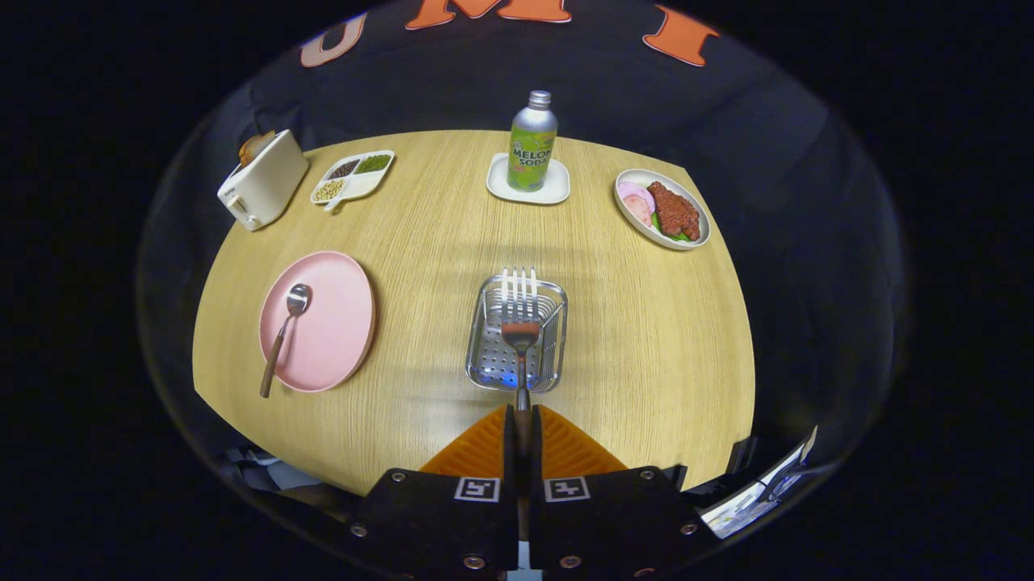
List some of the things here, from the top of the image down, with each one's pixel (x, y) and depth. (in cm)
- green soda bottle: [534, 128], 26.5 cm
- white divided dish: [644, 177], 41.6 cm
- white divided dish: [355, 186], 36.9 cm
- white divided dish: [556, 189], 40.6 cm
- brown meat patty: [673, 213], 37.3 cm
- silver spoon: [298, 297], 27.8 cm
- pink plate: [323, 346], 26.9 cm
- metal wire basket: [491, 363], 26.7 cm

